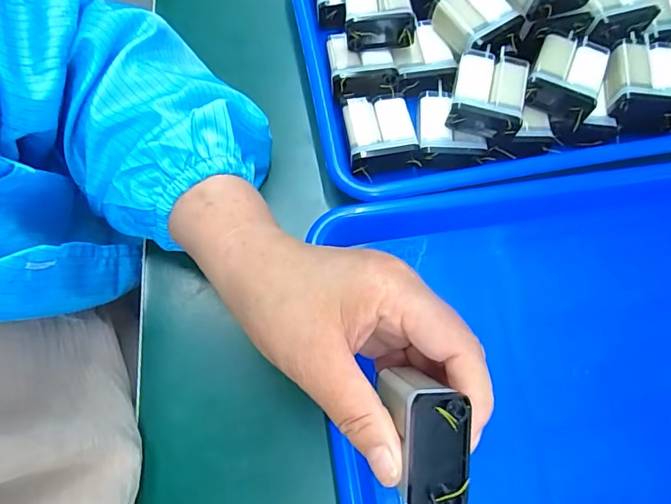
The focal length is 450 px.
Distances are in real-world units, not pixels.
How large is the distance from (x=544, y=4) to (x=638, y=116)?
105 millimetres

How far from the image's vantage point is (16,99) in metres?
0.223

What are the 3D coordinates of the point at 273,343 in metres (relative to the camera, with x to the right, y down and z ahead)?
(-0.026, 0.038, 0.191)

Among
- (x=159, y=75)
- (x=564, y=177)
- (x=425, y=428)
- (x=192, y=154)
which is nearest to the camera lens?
(x=425, y=428)

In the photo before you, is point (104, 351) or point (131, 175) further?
point (104, 351)

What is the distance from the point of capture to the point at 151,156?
0.234 meters

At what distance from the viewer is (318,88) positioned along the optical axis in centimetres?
32.2

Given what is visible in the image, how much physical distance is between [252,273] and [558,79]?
0.249m

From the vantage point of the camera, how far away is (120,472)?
23.6 cm

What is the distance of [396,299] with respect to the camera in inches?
7.17

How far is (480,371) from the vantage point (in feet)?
0.591

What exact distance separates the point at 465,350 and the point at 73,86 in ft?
0.826

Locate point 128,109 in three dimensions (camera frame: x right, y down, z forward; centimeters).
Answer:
(-11.6, -7.9, 25.3)

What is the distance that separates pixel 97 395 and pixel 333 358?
0.157 meters

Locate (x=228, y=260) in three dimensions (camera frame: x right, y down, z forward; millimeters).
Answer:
(-51, 4, 215)

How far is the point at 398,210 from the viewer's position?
0.961 feet

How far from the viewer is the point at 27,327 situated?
22.5 cm

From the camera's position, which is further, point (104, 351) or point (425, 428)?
point (104, 351)

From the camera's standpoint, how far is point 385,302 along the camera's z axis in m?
0.183

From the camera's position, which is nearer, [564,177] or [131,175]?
[131,175]

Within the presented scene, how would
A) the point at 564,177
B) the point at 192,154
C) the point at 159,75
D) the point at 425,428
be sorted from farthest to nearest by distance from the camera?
the point at 564,177, the point at 159,75, the point at 192,154, the point at 425,428

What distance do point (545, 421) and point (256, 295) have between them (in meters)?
0.199

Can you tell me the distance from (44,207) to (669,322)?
396 mm
